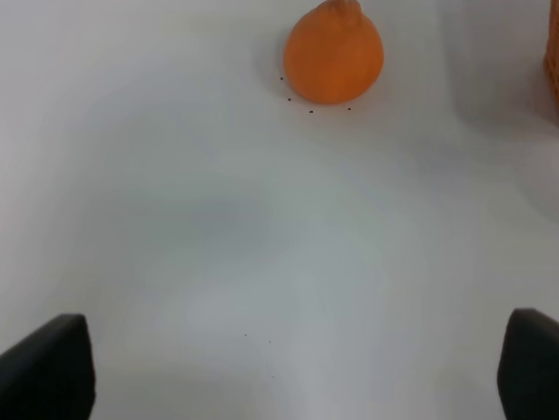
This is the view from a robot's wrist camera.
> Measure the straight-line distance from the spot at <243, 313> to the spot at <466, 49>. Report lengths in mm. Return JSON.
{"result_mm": 261}
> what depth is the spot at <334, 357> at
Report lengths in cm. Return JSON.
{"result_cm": 32.0}
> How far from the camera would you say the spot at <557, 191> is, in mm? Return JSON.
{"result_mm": 362}
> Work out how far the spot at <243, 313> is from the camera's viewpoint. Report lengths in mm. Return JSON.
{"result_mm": 337}
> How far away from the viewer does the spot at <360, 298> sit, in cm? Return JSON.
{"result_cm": 33.5}
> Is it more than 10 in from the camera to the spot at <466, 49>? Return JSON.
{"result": true}
